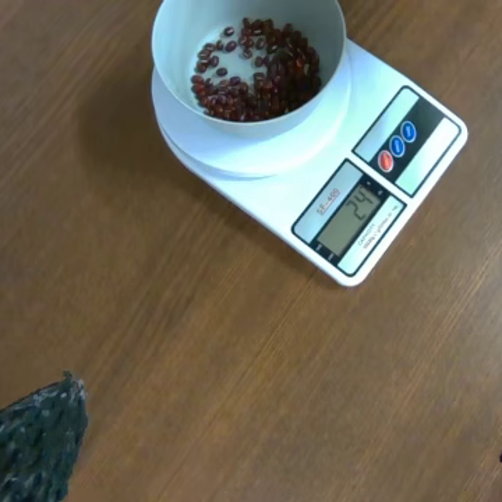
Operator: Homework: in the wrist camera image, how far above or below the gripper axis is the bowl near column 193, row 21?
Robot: up 0.078 meters
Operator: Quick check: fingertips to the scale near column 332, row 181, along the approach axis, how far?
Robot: 0.243 meters
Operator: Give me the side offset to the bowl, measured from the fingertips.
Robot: left 0.075 meters
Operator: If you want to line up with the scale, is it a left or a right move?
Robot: right
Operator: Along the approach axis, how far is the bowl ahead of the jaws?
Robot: 0.274 meters
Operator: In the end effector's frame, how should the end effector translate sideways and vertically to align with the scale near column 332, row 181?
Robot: right 0.021 meters, down 0.026 meters
